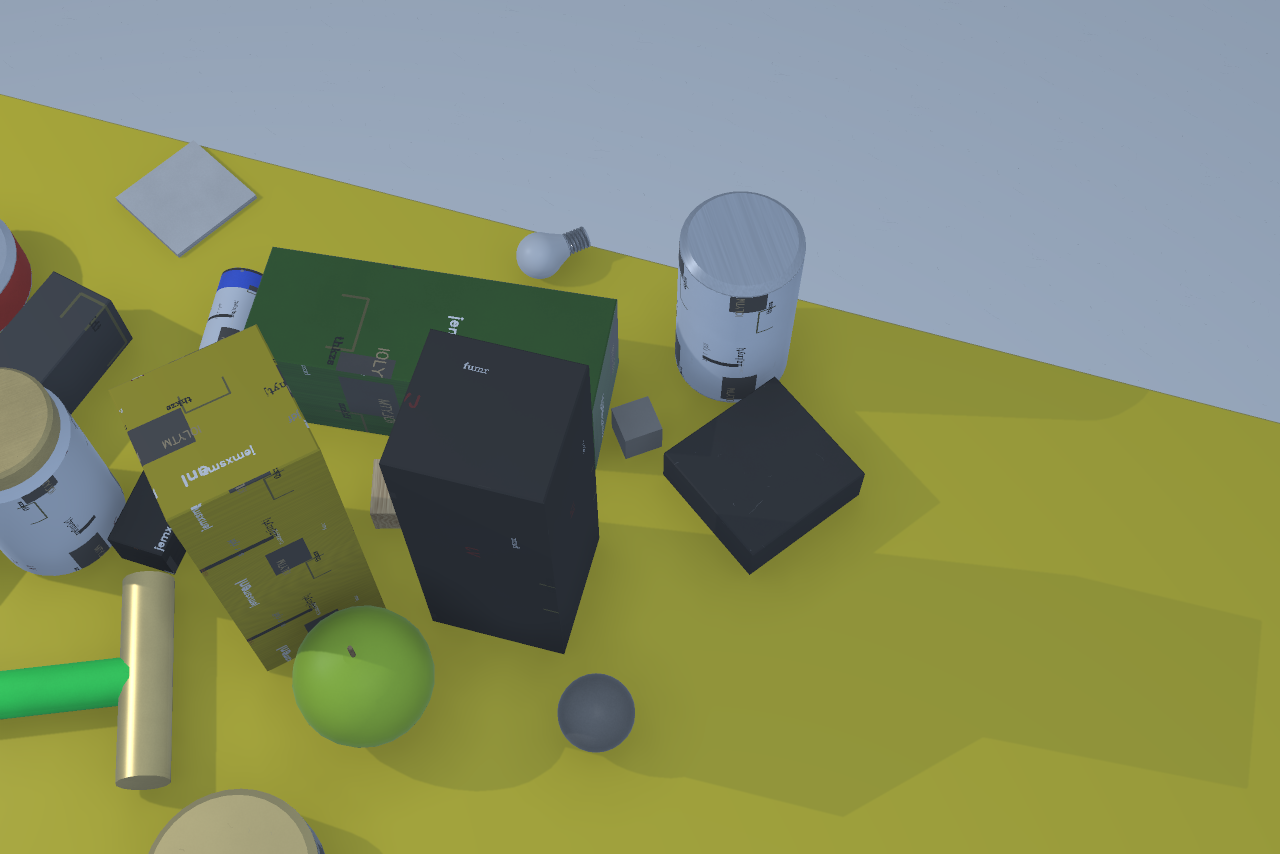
Of the ball @ (596,712) and the tile @ (186,198), the shallower in depth is the ball.
The cube @ (636,427) is at a depth of 85.7 centimetres.
Of the box @ (247,491) and the spot at pixel (933,316), the camera is farther from the spot at pixel (933,316).
From the lens, the spot at pixel (653,231) is about 207.6 centimetres away.
Looking through the camera, the spot at pixel (721,184) is about 211.2 centimetres away.
